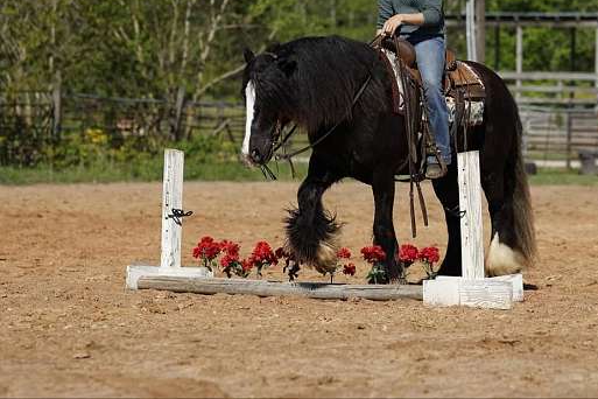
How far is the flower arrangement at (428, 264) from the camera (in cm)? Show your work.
Edge pixels: (429, 246), (429, 278)
Physical size ≈ 24.4 cm
Size in pixels = 278 − 246 = 32 px
Focal length ≈ 2610 px
Depth = focal length × physical size ÷ size in pixels = 2610 × 24.4 ÷ 32 = 1990.1 cm
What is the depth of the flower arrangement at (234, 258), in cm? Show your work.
Edge pixels: (230, 241), (230, 277)
Physical size ≈ 27.6 cm
Size in pixels = 277 − 241 = 36 px
Depth = focal length × physical size ÷ size in pixels = 2610 × 27.6 ÷ 36 = 2001.0 cm
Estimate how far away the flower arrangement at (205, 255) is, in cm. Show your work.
Edge pixels: (219, 241), (202, 266)
Physical size ≈ 22.6 cm
Size in pixels = √((219 − 202)² + (266 − 241)²) = 30 px
Depth = focal length × physical size ÷ size in pixels = 2610 × 22.6 ÷ 30 = 1966.2 cm
